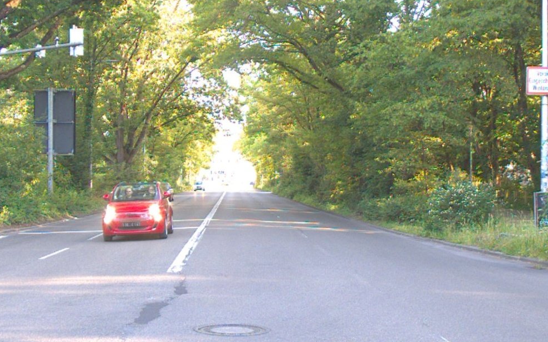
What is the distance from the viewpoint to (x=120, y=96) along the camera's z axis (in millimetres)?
67389

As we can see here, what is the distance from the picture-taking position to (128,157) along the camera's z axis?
230 feet

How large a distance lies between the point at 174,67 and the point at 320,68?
89.4 feet

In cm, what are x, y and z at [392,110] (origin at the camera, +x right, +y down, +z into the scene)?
(474, -231, 3616)

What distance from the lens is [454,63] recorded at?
3090 cm

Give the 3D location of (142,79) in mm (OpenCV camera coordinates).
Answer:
(-10477, -6960, 71677)

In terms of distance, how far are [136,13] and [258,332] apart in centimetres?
4375

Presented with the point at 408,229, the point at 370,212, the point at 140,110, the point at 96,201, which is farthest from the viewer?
the point at 140,110

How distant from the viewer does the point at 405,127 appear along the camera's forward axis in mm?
33584

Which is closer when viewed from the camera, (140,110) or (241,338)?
(241,338)

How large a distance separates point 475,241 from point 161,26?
47242mm

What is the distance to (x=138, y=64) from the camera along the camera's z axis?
66.2 m

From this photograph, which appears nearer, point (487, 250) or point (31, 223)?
point (487, 250)

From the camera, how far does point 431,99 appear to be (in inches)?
1173

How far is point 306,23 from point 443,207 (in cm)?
2195

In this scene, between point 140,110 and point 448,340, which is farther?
point 140,110

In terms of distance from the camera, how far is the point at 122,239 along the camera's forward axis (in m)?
24.1

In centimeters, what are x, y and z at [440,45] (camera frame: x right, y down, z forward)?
(612, -437, 3319)

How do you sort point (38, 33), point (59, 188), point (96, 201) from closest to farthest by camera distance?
point (38, 33)
point (59, 188)
point (96, 201)

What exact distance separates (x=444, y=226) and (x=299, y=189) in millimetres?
51027

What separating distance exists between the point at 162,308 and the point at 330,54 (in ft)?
126

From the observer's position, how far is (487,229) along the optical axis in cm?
2417

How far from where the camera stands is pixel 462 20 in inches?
1207
